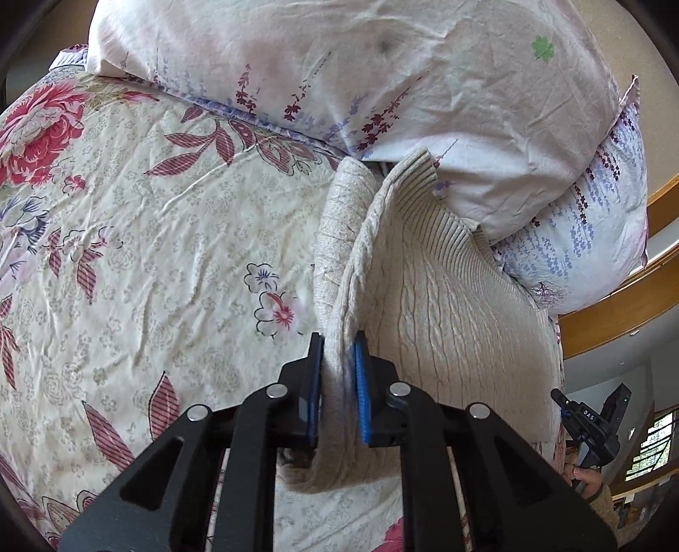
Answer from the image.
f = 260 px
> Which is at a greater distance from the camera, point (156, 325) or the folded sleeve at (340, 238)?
That's the folded sleeve at (340, 238).
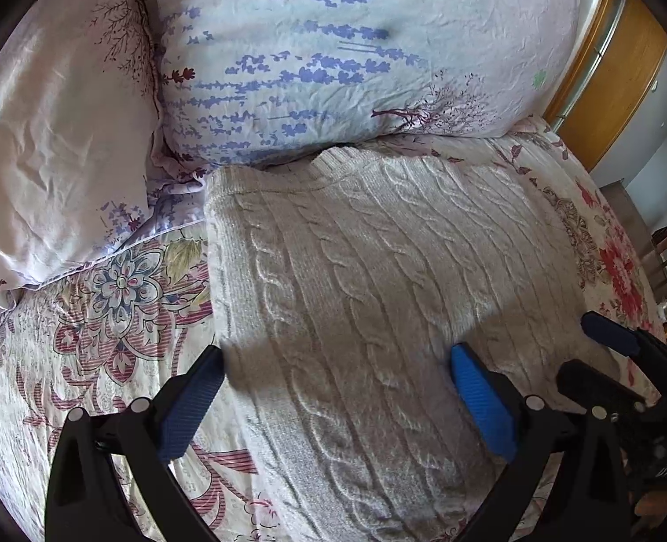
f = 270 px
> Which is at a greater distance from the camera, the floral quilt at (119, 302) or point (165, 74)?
That's the floral quilt at (119, 302).
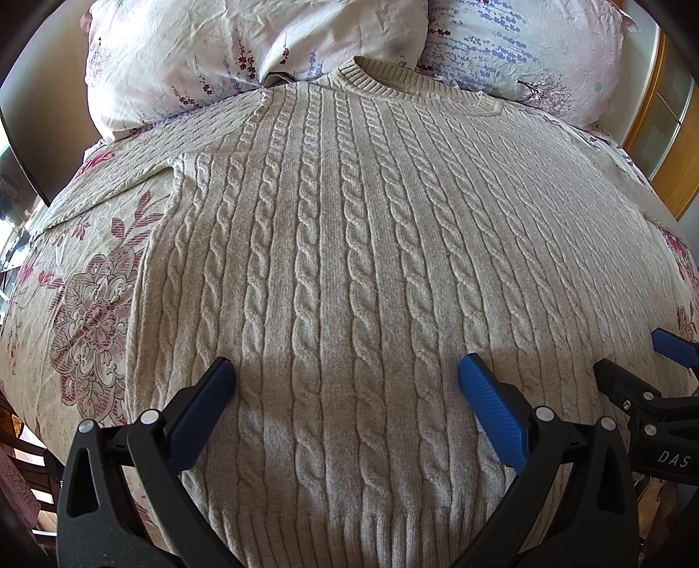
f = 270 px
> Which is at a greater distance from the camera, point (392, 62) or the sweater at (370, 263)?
That's point (392, 62).
